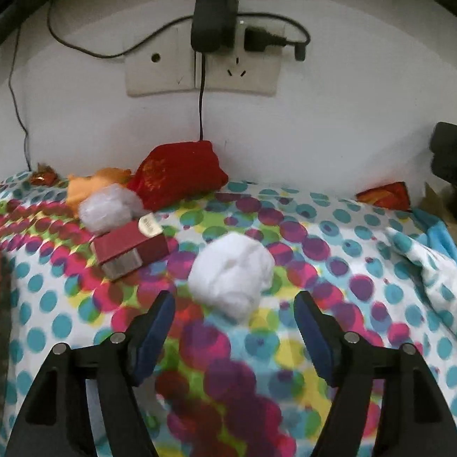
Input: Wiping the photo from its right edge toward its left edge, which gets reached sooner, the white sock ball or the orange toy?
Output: The white sock ball
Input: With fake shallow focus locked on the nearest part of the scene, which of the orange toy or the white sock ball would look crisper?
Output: The white sock ball
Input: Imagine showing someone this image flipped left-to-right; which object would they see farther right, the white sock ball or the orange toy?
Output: The orange toy
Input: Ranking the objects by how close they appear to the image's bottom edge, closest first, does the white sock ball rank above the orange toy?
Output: Yes
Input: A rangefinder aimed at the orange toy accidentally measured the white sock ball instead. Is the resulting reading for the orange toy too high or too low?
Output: Too low
